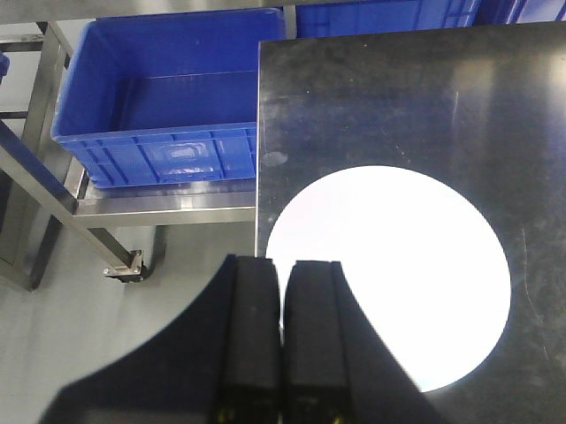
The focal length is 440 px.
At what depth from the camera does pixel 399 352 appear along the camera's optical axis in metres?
0.320

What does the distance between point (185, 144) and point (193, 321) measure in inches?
28.69

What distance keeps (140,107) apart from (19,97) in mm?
673

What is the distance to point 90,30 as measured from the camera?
926 mm

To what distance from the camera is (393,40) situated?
49.4cm

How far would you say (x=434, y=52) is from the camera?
479mm

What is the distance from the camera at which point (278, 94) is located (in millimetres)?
470

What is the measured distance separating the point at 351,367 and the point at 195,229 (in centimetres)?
123.7

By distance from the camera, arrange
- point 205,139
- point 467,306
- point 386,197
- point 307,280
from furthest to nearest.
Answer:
point 205,139 > point 386,197 > point 467,306 > point 307,280

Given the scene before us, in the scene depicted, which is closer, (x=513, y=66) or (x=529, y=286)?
(x=529, y=286)

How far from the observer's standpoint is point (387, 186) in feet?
1.251

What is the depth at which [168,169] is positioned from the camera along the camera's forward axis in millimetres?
864

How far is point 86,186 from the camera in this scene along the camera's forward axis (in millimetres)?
907

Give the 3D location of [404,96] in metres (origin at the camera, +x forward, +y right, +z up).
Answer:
(0.452, 0.136, 0.099)

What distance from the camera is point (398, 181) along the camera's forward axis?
38.0 centimetres

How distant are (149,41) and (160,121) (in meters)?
0.176

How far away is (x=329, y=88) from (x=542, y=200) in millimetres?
225

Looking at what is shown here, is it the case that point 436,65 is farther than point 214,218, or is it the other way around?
point 214,218

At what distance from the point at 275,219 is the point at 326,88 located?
0.542 feet

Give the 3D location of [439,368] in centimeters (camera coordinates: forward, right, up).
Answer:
(30.8, 11.6, -12.3)

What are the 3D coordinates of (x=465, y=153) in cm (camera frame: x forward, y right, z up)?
(40.9, 17.9, 3.7)

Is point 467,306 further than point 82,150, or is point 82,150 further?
point 82,150

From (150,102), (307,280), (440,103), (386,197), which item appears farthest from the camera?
(150,102)
